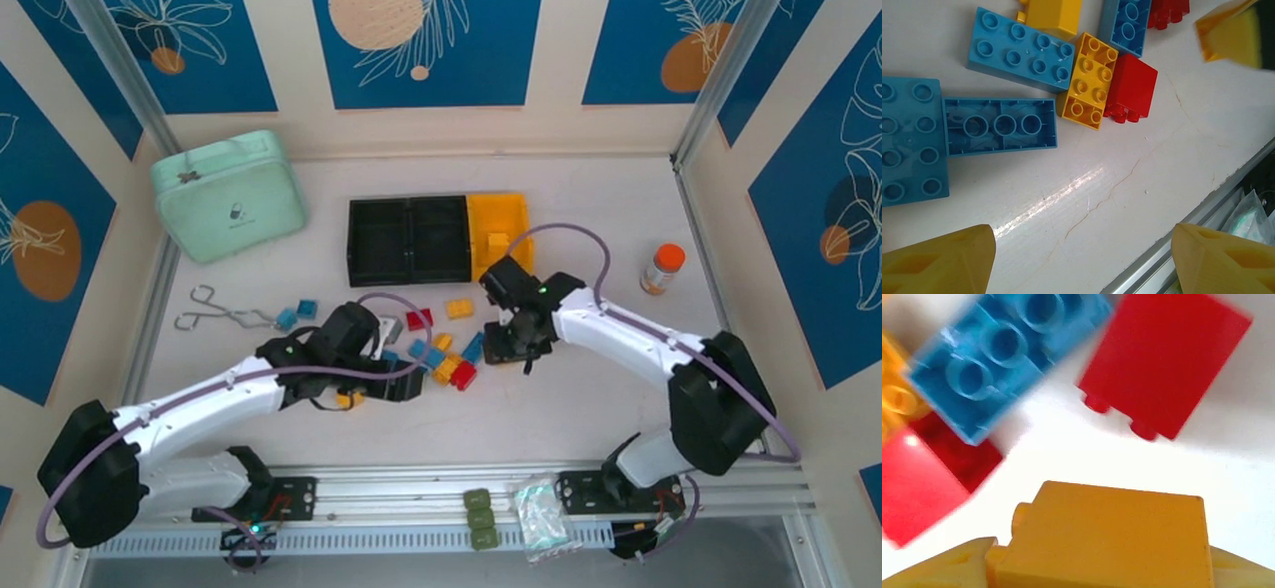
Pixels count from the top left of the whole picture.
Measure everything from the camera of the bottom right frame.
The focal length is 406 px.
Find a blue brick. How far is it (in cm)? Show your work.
Pixel: (1010, 370)
Endpoints: (973, 302), (1042, 374)
Size in the image = √((1042 − 973)² + (374 − 302)²) = 100 px
Actual size ≈ 2.9 cm
Distance from the camera = focal length × actual size / size in the image = 406 × 2.9 / 100 = 11.8 cm
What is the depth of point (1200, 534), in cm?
8.4
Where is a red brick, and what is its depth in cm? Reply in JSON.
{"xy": [1165, 350], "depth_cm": 10.5}
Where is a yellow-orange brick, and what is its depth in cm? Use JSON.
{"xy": [1108, 555], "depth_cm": 7.7}
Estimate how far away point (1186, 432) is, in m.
0.143
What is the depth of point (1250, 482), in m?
0.145
